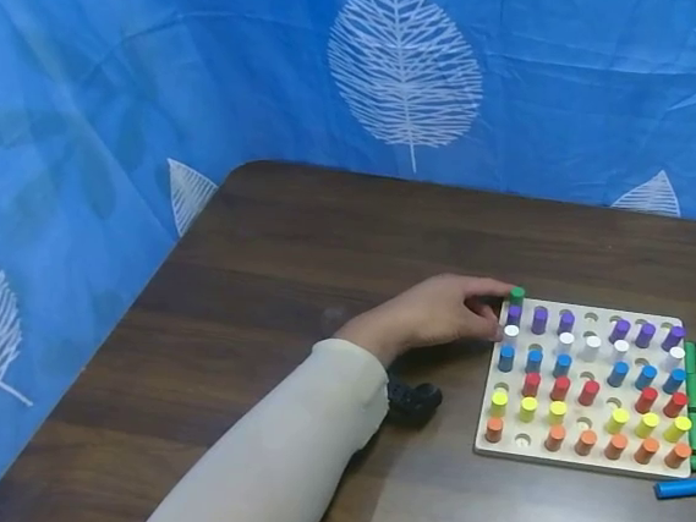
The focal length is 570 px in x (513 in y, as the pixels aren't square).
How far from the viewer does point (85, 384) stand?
0.60m

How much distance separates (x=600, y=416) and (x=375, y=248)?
330 millimetres

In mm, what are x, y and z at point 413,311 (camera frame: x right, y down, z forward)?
(57, 49, 506)

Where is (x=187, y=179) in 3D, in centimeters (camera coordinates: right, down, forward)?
(-17.5, -10.0, 73.6)

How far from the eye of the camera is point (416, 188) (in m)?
0.77

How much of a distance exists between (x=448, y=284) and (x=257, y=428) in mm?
229

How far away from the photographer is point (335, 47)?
2.073 ft

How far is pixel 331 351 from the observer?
451mm

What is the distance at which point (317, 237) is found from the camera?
0.70 meters

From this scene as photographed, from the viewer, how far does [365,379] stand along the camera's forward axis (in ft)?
1.47

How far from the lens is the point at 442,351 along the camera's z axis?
0.56 meters

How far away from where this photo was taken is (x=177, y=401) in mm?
570

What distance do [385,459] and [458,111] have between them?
0.41 metres

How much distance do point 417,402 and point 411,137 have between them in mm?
364

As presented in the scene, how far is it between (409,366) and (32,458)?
13.04 inches

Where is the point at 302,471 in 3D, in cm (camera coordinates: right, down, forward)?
(-3.1, 15.7, 39.1)

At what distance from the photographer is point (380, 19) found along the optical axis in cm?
58.3

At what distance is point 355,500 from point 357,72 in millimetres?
469
